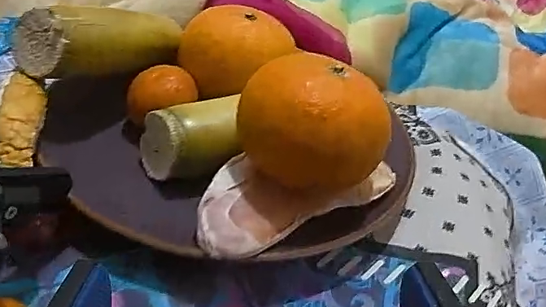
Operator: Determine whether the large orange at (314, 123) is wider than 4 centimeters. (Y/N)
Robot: Y
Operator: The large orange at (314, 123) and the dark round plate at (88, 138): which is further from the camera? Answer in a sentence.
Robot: The dark round plate is deeper.
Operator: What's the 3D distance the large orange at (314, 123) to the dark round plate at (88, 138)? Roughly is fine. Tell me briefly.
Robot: 12 centimeters or so.
